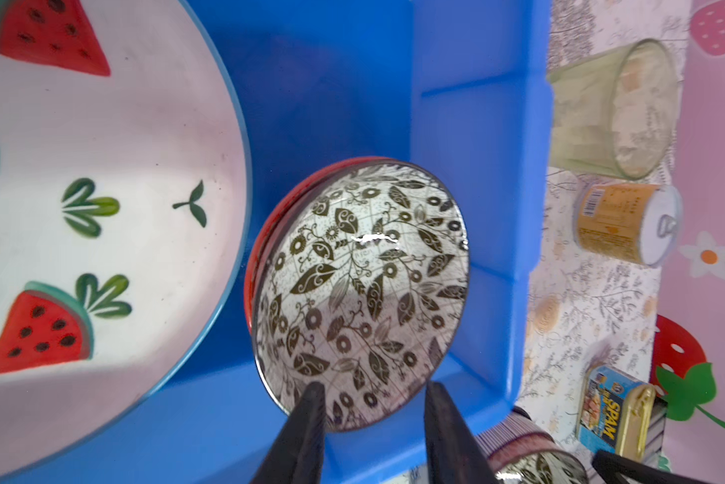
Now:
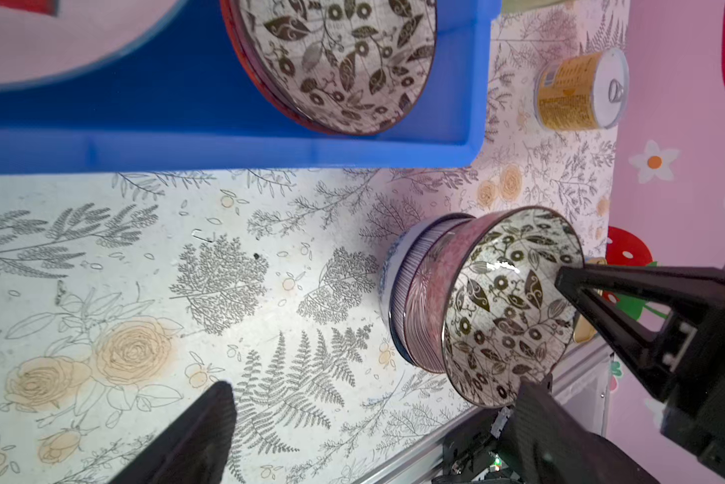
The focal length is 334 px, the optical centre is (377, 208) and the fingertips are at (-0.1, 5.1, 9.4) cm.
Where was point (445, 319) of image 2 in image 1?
out of view
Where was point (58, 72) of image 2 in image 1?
[93, 431]
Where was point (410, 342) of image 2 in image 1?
out of view
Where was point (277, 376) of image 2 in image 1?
out of view
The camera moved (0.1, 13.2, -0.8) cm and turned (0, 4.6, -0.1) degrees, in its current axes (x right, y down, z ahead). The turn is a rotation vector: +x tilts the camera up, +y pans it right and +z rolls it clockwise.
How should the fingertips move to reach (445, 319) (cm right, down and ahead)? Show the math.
Same point in image 1: out of view, so can't triangulate
Estimated depth ≈ 17.9 cm
Right of the camera ≈ 3.6 cm
Down from the camera ≈ 5.5 cm
Offset = (right, down, depth) − fingertips = (3.6, 5.5, 17.9) − (-0.1, 5.1, 9.4) = (3.7, 0.4, 8.5) cm
Would the fingertips close on that exact spot? no
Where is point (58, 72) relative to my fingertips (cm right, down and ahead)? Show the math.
Same point in image 1: (93, 431)
Lens distortion: small
Without the rotation = (93, 431) rotated by (0, -4.6, 0.1) degrees = (43, 448)
Shift in y = 448 − 72 = 376 px
Pixels from centre = 448 − 208 = 240 px
Depth = (focal length × move down − pixels from centre × move ahead) / shift = (334 × 13.2 − 240 × (-0.8)) / 376 = (4408.8 − (-192)) / 376 = 4600.8 / 376 = 12.2 cm
Right of the camera ≈ -11.6 cm
Down from the camera ≈ -4.7 cm
Offset = (right, down, depth) − fingertips = (-11.6, -4.7, 12.2) − (-0.1, 5.1, 9.4) = (-11.5, -9.8, 2.8) cm
Would the fingertips close on that exact spot? no
